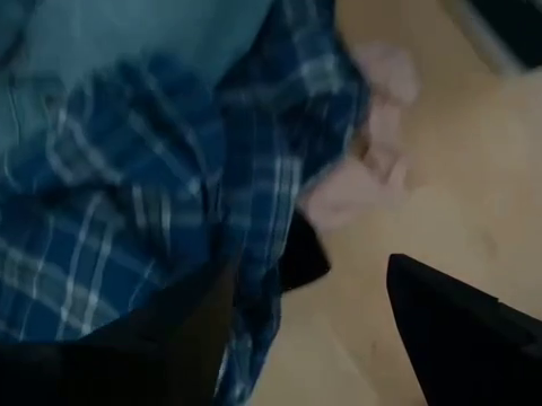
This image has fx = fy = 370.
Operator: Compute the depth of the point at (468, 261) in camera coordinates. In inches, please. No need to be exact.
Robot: Approximately 14 inches.
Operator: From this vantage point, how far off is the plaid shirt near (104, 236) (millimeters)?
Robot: The depth is 200 millimeters.
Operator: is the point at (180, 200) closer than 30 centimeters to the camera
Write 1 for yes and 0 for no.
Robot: 1
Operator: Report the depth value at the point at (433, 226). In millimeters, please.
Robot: 346 millimeters.
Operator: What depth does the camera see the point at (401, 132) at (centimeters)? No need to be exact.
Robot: Around 35 centimeters.
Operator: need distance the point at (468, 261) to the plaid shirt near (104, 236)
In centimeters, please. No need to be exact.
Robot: Approximately 32 centimeters.
